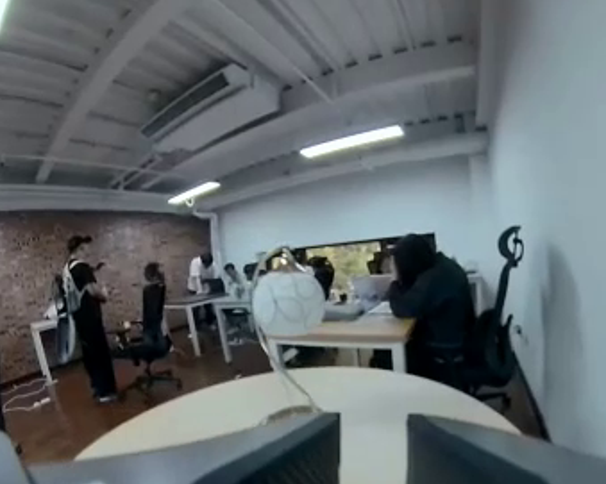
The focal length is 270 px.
camera depth of the spot at pixel (403, 115): 3.22 meters
measured depth of the spot at pixel (437, 227): 3.51 meters
the spot at pixel (412, 50) depth from viewpoint: 2.08 meters
the spot at pixel (267, 43) distance from lens: 2.13 meters
